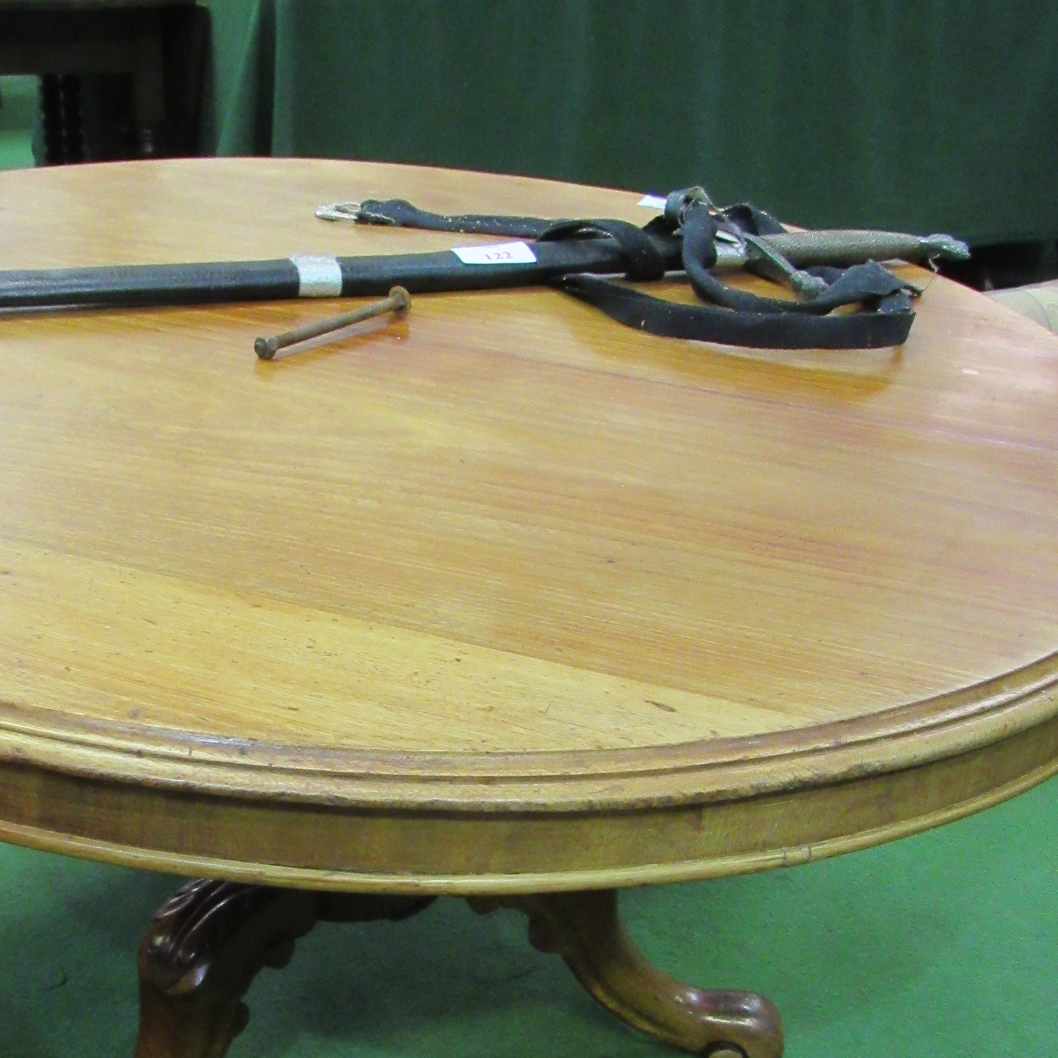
Q1. Which has more distance from the camera: the wooden side table @ x=2, y=35 or the black sword knot strap @ x=699, y=260?
A1. The wooden side table

Q2. What's the distance between the wooden side table @ x=2, y=35 and the black sword knot strap @ x=699, y=260, in cm?
A2. 136 cm

